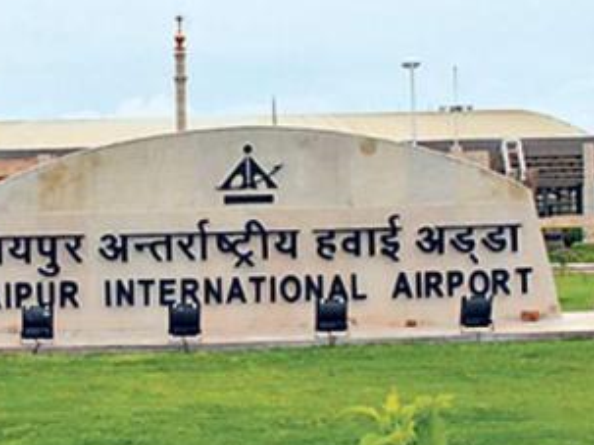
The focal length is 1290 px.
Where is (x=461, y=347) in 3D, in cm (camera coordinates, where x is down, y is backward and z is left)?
(142, -1469, -185)

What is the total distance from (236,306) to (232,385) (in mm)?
5311

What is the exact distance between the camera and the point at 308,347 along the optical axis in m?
14.9

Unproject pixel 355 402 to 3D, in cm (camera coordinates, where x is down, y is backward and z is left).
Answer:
(140, -1002, -45)

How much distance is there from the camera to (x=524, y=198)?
1737 centimetres

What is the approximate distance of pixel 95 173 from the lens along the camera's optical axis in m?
17.1

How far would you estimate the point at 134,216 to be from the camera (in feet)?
54.9

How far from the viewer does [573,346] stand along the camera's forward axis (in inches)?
576

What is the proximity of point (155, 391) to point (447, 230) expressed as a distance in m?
6.92

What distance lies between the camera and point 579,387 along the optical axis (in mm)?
10840

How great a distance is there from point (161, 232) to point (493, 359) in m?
5.23

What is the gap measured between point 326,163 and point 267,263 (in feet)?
5.29

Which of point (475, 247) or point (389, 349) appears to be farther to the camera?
point (475, 247)

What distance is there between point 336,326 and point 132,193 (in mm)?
3502

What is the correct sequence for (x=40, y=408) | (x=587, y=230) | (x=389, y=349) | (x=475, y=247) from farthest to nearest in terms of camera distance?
(x=587, y=230) → (x=475, y=247) → (x=389, y=349) → (x=40, y=408)

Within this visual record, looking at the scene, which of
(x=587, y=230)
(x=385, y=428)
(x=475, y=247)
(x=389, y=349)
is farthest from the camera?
(x=587, y=230)

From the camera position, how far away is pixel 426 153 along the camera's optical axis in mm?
17566

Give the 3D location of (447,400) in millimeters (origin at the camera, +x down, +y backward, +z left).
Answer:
(433, -3155, -364)

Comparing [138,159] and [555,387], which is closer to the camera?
[555,387]

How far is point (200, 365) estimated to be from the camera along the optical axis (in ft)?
43.7

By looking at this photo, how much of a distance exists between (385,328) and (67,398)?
6973 millimetres

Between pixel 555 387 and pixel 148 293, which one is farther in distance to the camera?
pixel 148 293

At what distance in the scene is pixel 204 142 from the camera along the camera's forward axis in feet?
56.4
